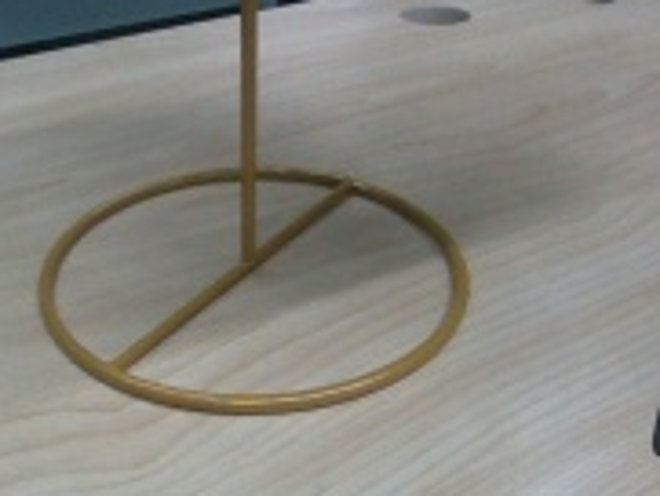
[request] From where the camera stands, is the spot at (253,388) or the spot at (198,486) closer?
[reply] The spot at (198,486).
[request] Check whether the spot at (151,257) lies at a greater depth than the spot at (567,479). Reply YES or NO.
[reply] YES.
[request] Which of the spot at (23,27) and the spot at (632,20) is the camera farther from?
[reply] The spot at (23,27).
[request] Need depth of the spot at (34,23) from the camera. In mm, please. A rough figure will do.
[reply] 1695 millimeters.
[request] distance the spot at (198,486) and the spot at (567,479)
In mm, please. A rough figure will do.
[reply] 99 millimeters.
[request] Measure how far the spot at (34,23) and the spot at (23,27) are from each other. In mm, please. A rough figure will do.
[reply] 26 millimeters.
